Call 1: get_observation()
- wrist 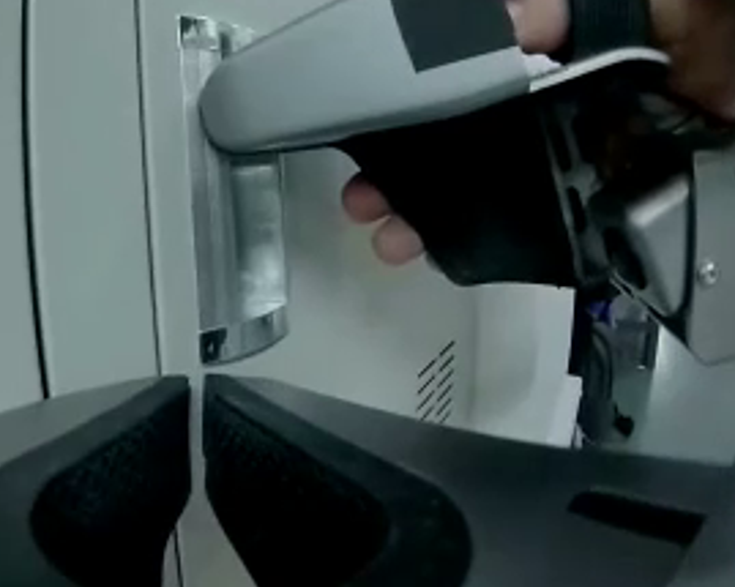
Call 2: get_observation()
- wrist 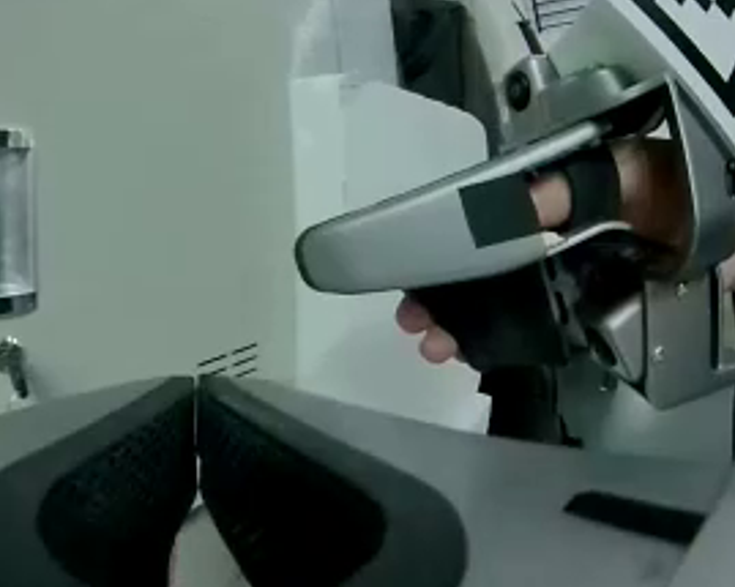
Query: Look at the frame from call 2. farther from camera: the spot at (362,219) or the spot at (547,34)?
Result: spot at (547,34)
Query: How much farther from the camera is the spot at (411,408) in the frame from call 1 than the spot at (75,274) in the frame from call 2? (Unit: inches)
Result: 2.6
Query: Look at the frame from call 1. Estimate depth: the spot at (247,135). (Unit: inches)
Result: 3.5
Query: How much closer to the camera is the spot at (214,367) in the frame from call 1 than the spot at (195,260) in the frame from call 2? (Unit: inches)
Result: 6.6
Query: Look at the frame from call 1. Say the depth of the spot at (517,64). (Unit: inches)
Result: 2.8
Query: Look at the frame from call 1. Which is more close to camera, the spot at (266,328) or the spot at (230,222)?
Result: spot at (230,222)
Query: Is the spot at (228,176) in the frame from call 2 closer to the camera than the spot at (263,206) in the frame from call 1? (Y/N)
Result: N.
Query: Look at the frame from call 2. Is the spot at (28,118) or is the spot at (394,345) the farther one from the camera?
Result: spot at (394,345)
